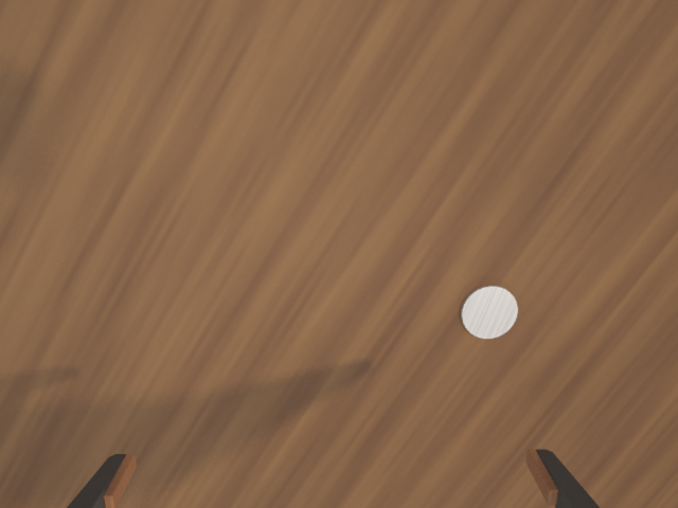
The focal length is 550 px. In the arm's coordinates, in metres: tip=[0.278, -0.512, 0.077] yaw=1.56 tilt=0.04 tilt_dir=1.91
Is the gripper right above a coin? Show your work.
Coin: at (488, 311)
Where the gripper would land: (323, 335)
Offset right in the picture ≈ 0.066 m
Offset up in the picture ≈ 0.009 m
Picture right, in the arm's axes = (cos(yaw), sin(yaw)) = (cos(1.56), sin(1.56)) = (0.011, 1.000)
Picture up, in the arm's axes = (-sin(yaw), cos(yaw)) = (-1.000, 0.011)
Move = offset right × picture right + offset up × picture up = 0.066 × (0.011, 1.000) + 0.009 × (-1.000, 0.011) = (-0.008, 0.066) m
Target = tip + move = (0.278, -0.512) + (-0.008, 0.066) = (0.270, -0.446) m
Distance to move = √((-0.008)² + 0.066²) = 0.066 m
Lined up (within 0.02 m)? 0.066 ≥ 0.02, so no
